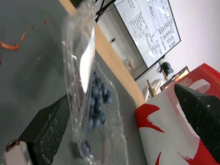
Q: Distance from camera: which is greater, the spot at pixel [77, 161] or the spot at pixel [128, 101]? Reply in plain English.
A: Between the spot at pixel [77, 161] and the spot at pixel [128, 101], the greater distance from the camera belongs to the spot at pixel [128, 101].
Q: Which is at a greater distance from the camera, the spot at pixel [16, 1] or the spot at pixel [155, 64]? Reply in plain English.
A: For the spot at pixel [16, 1] versus the spot at pixel [155, 64], the deeper object is the spot at pixel [155, 64].
Q: Tell me if the spot at pixel [216, 29] is beyond 200 in from the camera. (Y/N)
A: N
Q: I want to know how far the spot at pixel [105, 163] is from the camera. Report lengths in inches. Reply in plain English.
A: The estimated depth of the spot at pixel [105, 163] from the camera is 8.6 in.
Q: Please report the distance between the lens and the spot at pixel [147, 28]. Report lengths in inches. Reply in plain English.
A: The estimated depth of the spot at pixel [147, 28] from the camera is 103.4 in.
